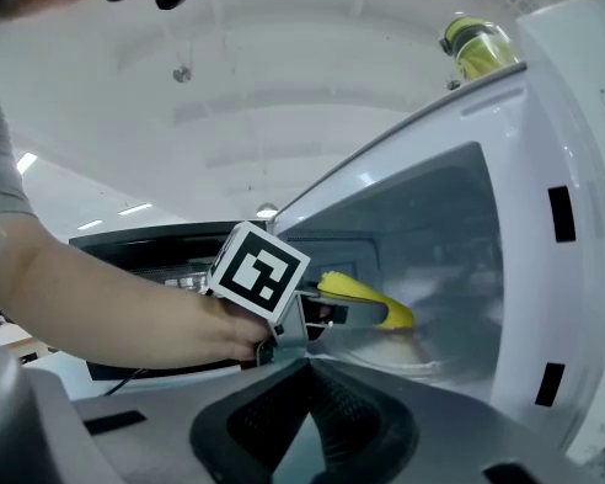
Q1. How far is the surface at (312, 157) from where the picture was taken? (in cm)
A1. Looks like 427.8cm.

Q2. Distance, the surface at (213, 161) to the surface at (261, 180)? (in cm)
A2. About 136.1cm apart.

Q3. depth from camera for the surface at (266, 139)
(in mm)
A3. About 3560mm.

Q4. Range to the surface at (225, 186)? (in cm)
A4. 471.8cm or so.

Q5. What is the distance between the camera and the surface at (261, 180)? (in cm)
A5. Somewhere near 484.7cm.

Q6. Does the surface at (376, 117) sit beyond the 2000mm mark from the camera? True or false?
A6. true

